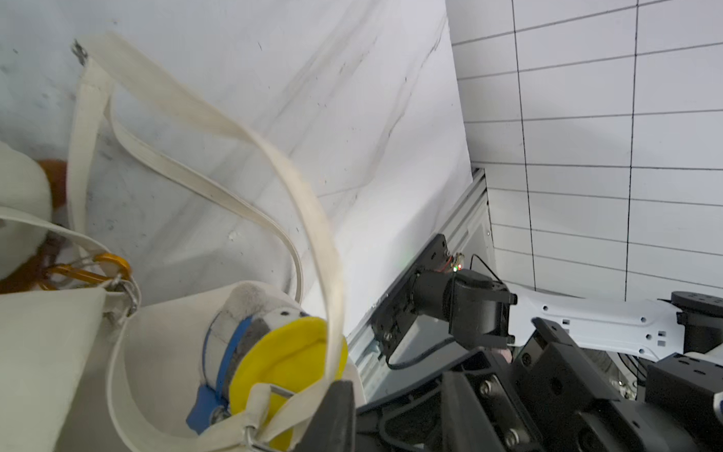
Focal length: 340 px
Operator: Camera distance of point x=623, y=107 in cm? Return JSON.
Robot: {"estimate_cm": 47.9}
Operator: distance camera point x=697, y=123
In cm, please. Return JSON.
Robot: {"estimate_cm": 43.5}
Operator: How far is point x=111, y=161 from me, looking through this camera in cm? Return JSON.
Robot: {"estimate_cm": 23.9}
